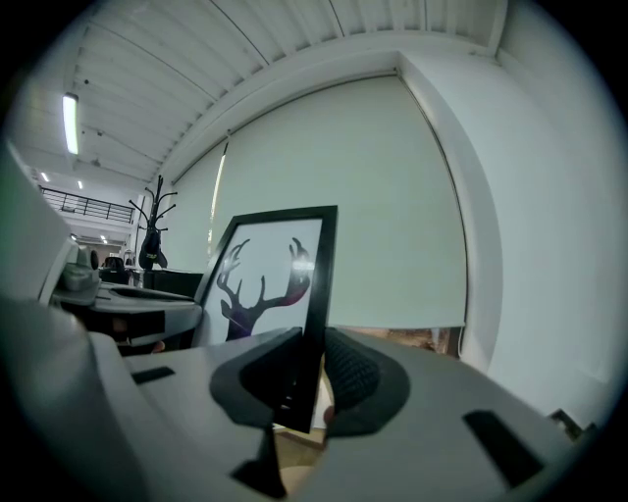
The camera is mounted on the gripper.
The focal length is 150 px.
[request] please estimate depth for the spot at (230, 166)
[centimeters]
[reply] 110.7 centimeters
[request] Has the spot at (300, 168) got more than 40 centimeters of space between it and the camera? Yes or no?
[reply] Yes
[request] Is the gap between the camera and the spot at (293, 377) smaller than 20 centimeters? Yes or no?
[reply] Yes
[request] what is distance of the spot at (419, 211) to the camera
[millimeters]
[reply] 586 millimeters
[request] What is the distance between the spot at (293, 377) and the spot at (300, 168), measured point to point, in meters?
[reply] 0.958 meters
